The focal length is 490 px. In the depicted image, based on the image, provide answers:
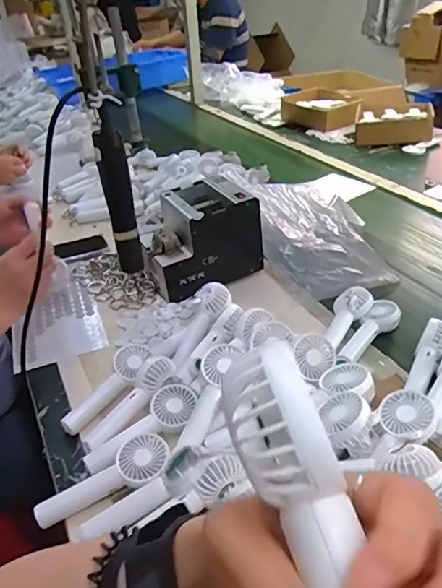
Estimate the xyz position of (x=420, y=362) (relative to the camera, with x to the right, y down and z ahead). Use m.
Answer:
(0.251, 0.087, 0.619)

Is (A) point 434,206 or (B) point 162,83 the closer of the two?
(A) point 434,206

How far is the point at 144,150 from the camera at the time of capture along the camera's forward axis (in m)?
1.394

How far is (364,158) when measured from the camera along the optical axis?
1.357 m

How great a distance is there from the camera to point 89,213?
1104mm

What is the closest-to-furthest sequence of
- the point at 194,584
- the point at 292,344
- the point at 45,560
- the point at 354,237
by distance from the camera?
the point at 194,584 → the point at 45,560 → the point at 292,344 → the point at 354,237

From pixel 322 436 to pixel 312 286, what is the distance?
0.629 meters

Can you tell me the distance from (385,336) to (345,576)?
591mm

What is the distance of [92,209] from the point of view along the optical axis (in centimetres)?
111.7

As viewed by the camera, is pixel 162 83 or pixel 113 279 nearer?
pixel 113 279

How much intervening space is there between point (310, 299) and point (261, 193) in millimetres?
252

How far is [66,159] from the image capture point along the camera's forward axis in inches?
55.87

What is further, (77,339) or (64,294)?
(64,294)

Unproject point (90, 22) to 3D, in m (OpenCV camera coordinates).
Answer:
(-0.302, -0.631, 1.134)

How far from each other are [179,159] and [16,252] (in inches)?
23.87

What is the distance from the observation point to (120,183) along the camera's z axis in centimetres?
64.2

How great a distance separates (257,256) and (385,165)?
62.8 centimetres

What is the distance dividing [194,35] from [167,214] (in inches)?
51.08

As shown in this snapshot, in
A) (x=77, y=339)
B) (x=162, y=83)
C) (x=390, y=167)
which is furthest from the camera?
(x=162, y=83)

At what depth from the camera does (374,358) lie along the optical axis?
667 mm

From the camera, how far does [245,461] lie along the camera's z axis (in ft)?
0.589

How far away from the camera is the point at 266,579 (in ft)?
0.518

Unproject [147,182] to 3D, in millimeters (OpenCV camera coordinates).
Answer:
(-177, -268, 1175)
